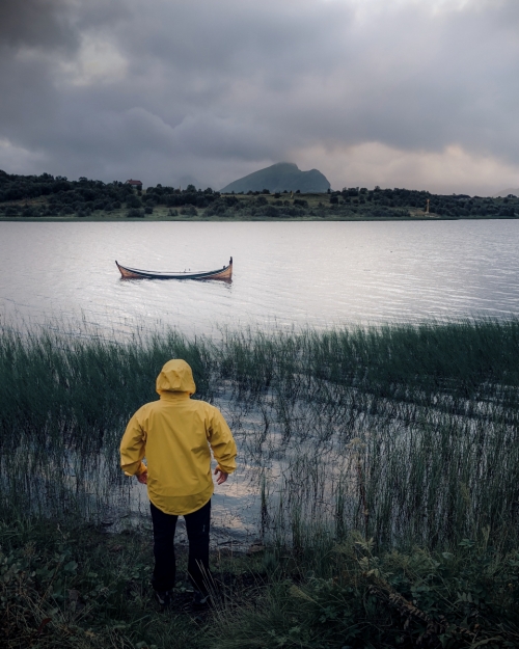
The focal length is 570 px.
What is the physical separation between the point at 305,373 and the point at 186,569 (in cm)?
742

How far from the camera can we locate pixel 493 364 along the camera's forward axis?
40.1 feet

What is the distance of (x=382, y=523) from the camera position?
5.89m

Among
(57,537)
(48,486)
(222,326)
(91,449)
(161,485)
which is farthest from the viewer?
(222,326)

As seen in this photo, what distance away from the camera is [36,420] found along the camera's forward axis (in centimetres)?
850

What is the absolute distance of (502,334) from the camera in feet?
45.2

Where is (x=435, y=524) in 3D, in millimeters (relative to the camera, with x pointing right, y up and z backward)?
(1789, -2037, -5805)

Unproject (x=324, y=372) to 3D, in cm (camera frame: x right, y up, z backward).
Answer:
(142, -105, -1251)

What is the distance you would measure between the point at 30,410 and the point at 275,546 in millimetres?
4882

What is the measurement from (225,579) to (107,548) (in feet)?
4.00

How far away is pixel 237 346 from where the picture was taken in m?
13.9

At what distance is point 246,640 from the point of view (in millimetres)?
3740

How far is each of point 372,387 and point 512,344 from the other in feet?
13.7

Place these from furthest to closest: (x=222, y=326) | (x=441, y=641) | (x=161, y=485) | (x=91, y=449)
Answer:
(x=222, y=326) → (x=91, y=449) → (x=161, y=485) → (x=441, y=641)

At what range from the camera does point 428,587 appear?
352cm

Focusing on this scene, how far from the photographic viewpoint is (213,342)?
660 inches

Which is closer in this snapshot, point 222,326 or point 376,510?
point 376,510

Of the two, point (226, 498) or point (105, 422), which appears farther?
point (105, 422)

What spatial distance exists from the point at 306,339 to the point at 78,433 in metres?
8.09

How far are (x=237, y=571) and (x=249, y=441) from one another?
3.75 m

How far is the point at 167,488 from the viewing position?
4.50m

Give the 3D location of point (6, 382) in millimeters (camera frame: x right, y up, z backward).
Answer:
(-4157, -956, -9391)

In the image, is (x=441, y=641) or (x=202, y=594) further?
(x=202, y=594)
